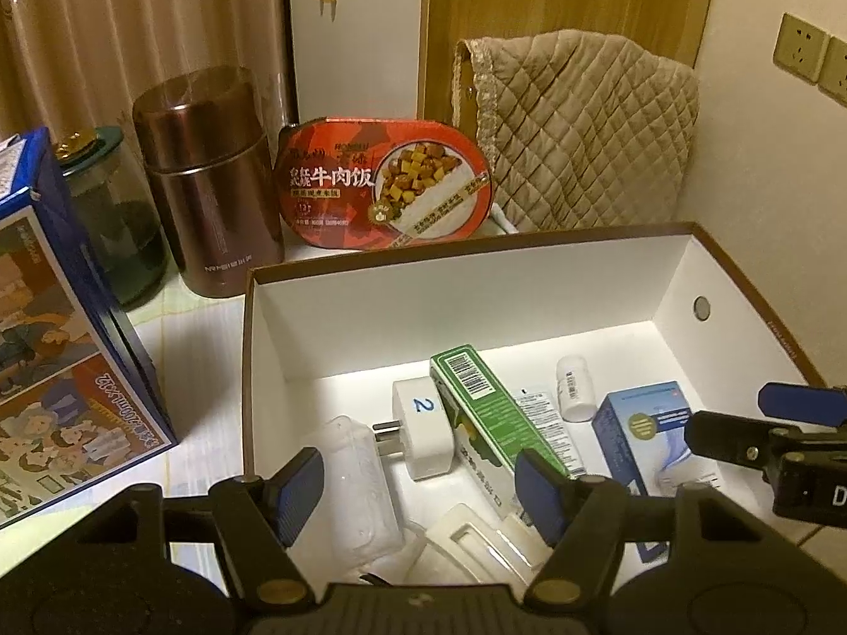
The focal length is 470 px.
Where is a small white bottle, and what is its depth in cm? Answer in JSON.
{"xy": [575, 384], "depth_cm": 33.0}
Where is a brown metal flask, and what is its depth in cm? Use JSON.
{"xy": [213, 182], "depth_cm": 33.8}
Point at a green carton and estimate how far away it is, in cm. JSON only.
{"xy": [484, 409], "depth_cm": 27.6}
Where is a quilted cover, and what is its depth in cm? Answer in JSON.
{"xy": [585, 132], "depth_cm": 52.0}
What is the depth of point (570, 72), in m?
0.468
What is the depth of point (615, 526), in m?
0.079
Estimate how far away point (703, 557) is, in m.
0.061
